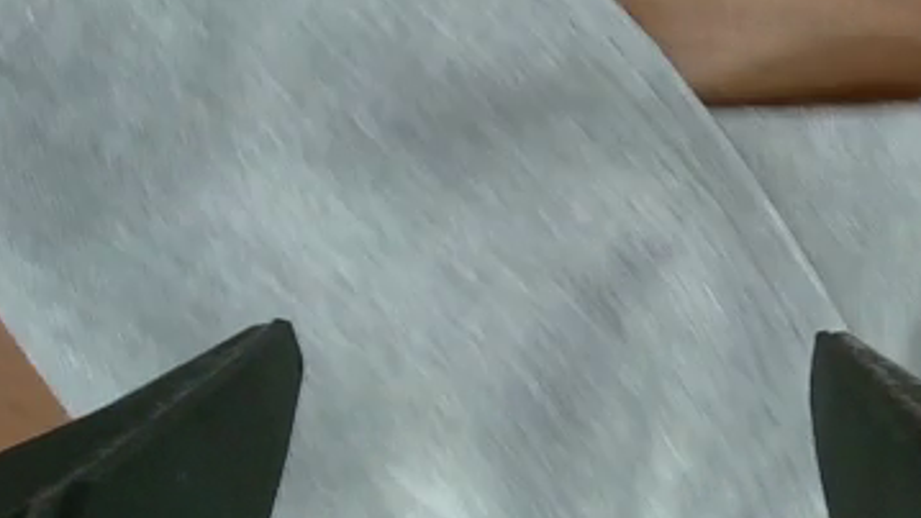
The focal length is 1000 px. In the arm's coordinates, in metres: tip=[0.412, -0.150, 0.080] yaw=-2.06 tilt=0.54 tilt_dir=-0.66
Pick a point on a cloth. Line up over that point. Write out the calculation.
Cloth: pixel (291, 75)
Where the gripper would land: (531, 210)
Offset right in the picture ≈ -0.046 m
Offset up in the picture ≈ 0.029 m
Picture right, in the arm's axes = (cos(yaw), sin(yaw)) = (cos(-2.06), sin(-2.06)) = (-0.470, -0.883)
Picture up, in the arm's axes = (-sin(yaw), cos(yaw)) = (0.883, -0.470)
Move = offset right * picture right + offset up * picture up = -0.046 * (-0.470, -0.883) + 0.029 * (0.883, -0.470) = (0.047, 0.027) m
Goal = tip + move = (0.412, -0.150) + (0.047, 0.027) = (0.459, -0.123) m
Length of the move = sqrt(0.047^2 + 0.027^2) = 0.054 m
Already lined up (within 0.02 m)? 0.054 >= 0.02, so no
